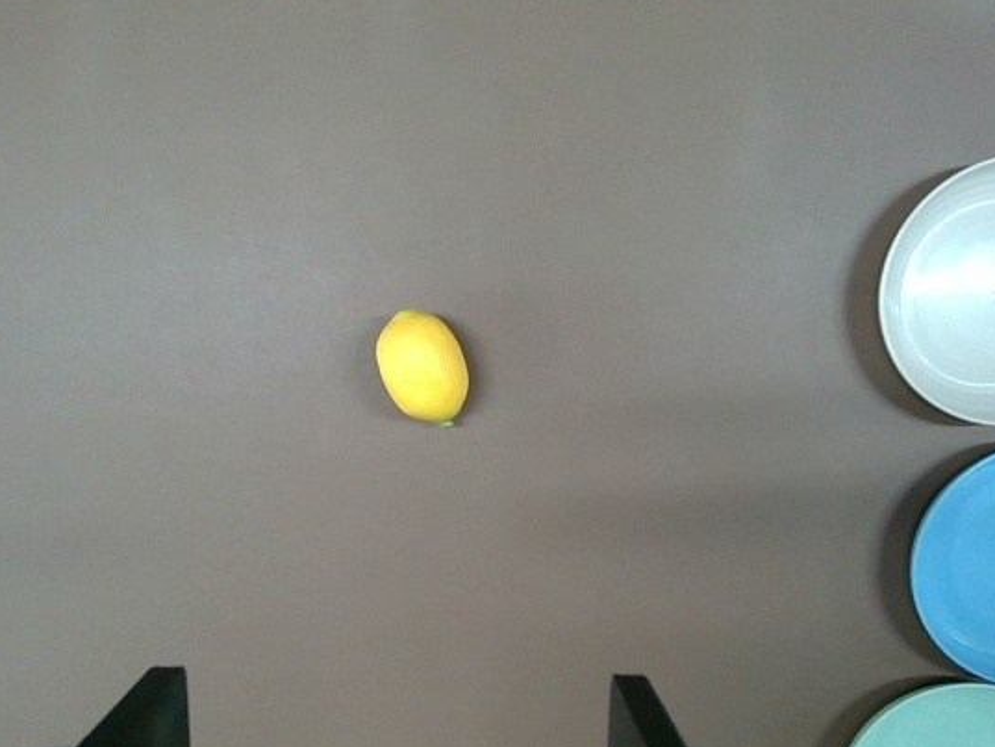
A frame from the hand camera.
* **gripper approach distance the lemon @ (421, 356) (cm):** 36.8
* **Hand cam up/down from the tool axis for the lemon @ (421, 356):** up
